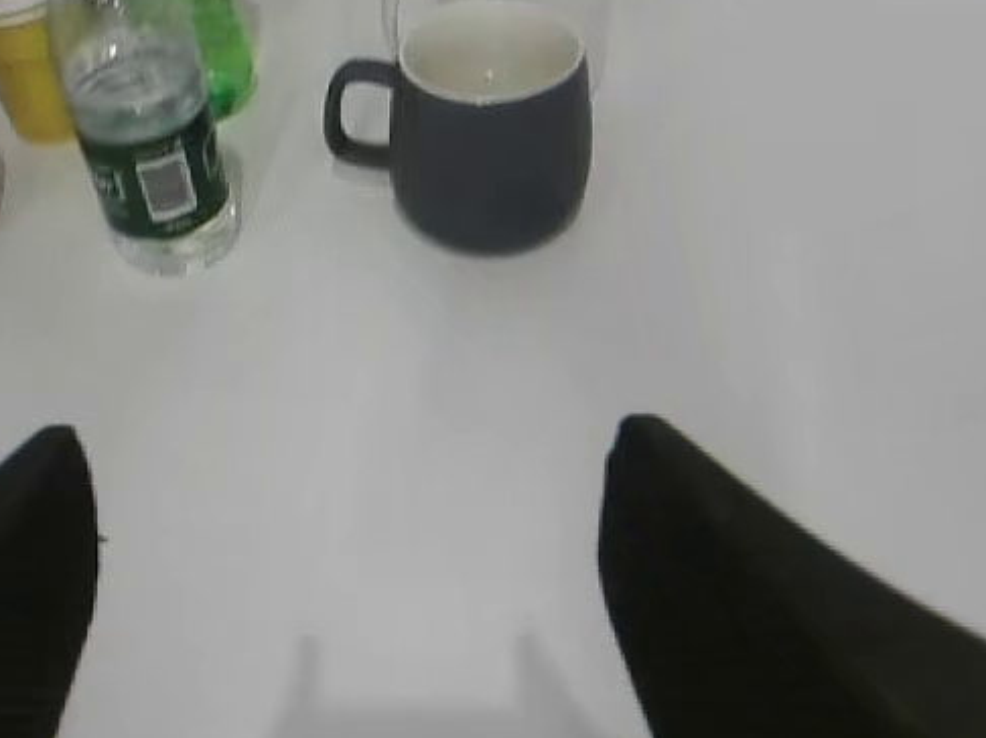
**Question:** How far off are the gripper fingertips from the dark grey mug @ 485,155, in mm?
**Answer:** 283

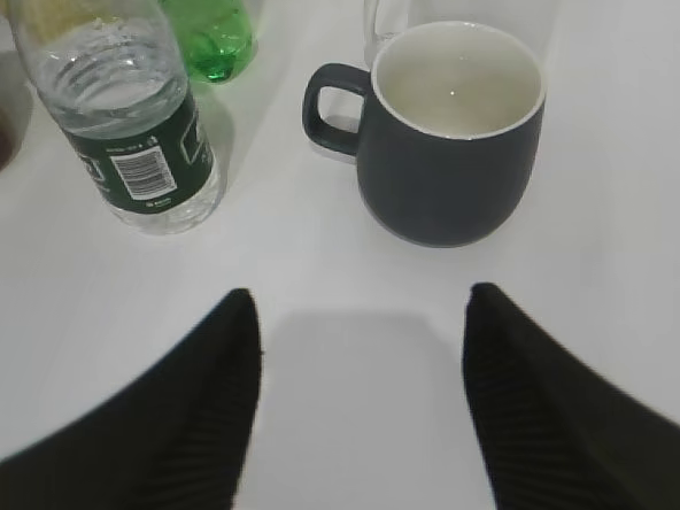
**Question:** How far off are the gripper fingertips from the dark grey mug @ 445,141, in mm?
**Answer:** 117

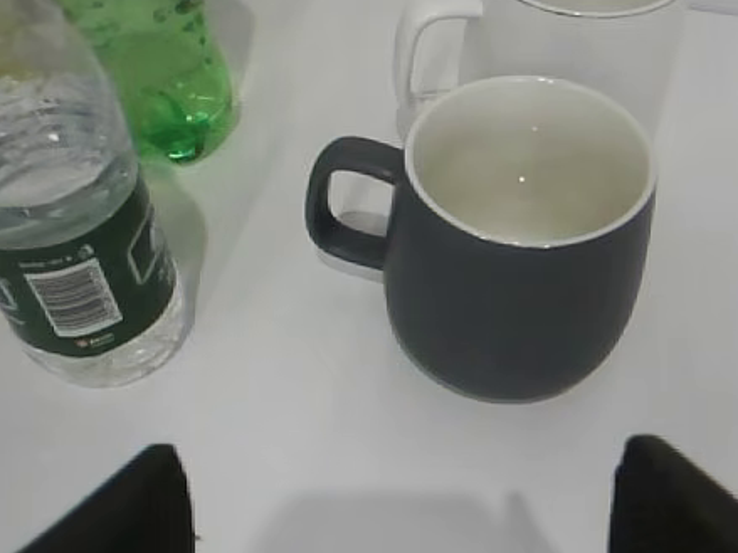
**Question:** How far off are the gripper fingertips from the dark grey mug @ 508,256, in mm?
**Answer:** 117

